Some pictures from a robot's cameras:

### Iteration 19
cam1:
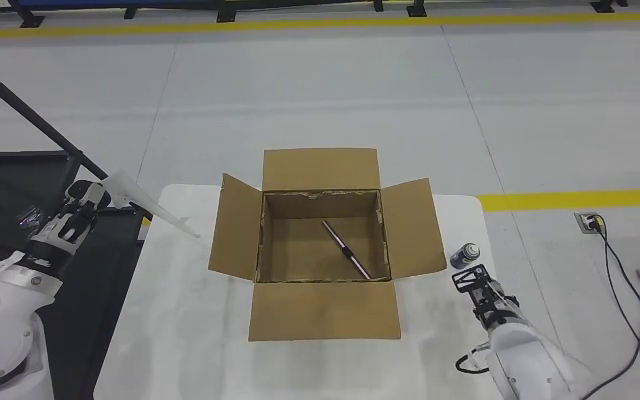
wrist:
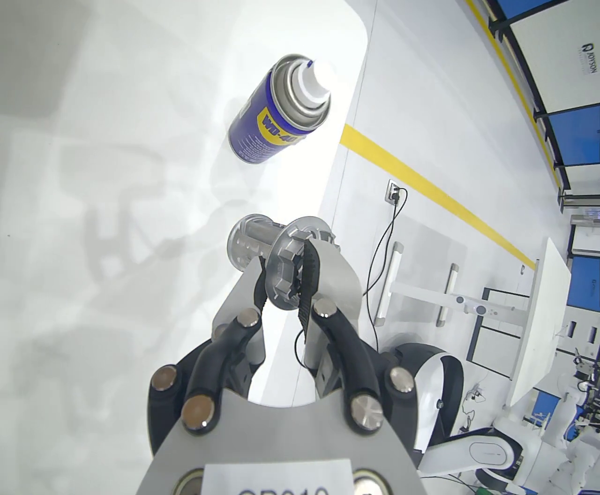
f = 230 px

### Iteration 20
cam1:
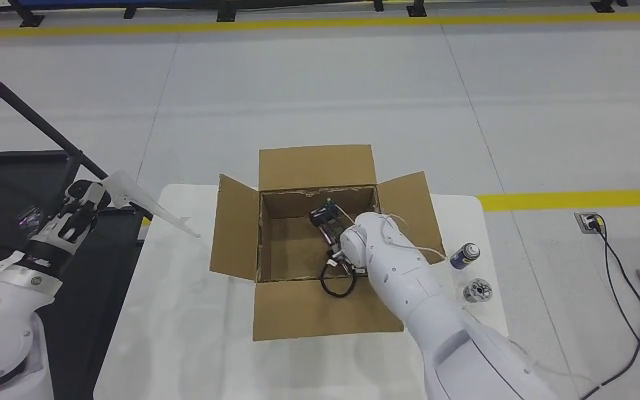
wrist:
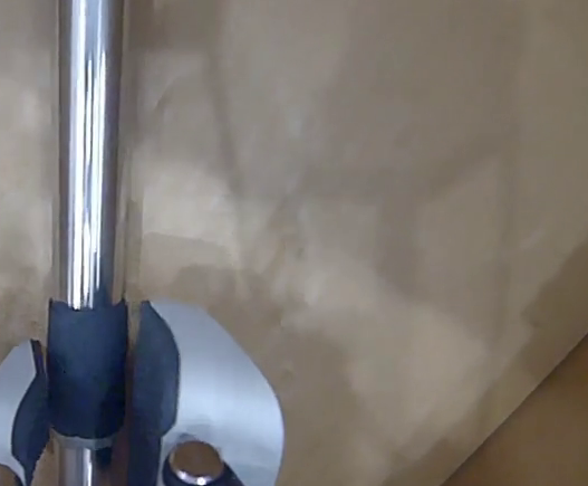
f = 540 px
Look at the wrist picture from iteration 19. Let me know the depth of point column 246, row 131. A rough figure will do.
0.18 meters or so.

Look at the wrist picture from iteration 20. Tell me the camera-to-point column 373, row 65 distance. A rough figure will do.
0.13 meters.

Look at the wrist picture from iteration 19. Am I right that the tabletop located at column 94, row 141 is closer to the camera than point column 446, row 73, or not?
Yes.

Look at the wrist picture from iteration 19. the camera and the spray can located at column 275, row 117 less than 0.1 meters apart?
No.

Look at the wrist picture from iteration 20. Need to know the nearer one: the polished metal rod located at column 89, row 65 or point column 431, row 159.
The polished metal rod located at column 89, row 65 is in front.

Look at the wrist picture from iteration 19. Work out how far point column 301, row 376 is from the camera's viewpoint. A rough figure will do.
0.96 meters.

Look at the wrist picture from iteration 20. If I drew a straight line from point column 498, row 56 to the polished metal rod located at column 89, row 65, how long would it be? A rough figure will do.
My estimate is 0.09 meters.

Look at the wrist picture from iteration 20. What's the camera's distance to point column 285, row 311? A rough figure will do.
0.14 meters, roughly.

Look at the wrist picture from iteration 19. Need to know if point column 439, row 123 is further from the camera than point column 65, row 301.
Yes.

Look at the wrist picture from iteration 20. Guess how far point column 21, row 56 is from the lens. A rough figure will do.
Roughly 0.11 meters from the viewpoint.

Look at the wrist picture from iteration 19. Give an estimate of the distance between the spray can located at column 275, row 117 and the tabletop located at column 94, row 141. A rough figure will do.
About 0.14 meters.

